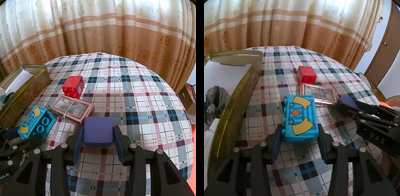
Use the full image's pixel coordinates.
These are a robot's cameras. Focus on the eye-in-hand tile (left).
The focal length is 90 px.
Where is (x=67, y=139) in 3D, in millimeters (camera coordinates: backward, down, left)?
(-85, 43, 31)

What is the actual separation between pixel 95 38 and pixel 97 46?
0.170 ft

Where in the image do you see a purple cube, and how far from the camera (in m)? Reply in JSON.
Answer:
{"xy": [98, 131], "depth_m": 0.111}

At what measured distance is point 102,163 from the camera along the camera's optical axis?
0.322ft

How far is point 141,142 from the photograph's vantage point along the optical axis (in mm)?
110

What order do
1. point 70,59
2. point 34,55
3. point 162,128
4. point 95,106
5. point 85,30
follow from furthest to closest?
point 34,55 → point 85,30 → point 70,59 → point 95,106 → point 162,128

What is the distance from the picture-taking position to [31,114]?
0.12 metres

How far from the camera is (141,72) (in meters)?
0.22

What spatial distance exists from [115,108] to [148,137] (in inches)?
2.96

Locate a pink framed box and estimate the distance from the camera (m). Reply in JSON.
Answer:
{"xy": [72, 109], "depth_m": 0.146}

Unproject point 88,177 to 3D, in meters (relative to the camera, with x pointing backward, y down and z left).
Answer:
(-0.085, 0.101, 0.012)

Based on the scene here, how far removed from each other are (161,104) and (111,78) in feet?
0.42

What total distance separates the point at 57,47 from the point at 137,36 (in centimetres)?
52.8

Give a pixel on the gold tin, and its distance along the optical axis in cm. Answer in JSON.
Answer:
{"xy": [21, 96], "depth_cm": 15.9}

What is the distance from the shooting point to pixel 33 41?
18.93 inches

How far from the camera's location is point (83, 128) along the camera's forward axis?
11.4cm

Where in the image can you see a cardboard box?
[194,104]

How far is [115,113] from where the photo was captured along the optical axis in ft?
0.50

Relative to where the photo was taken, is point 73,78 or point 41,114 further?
point 73,78

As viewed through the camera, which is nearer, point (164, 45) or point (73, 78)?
point (73, 78)

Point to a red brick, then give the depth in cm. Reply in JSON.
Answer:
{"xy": [73, 87], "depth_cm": 16.6}

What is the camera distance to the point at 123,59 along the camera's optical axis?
0.923ft
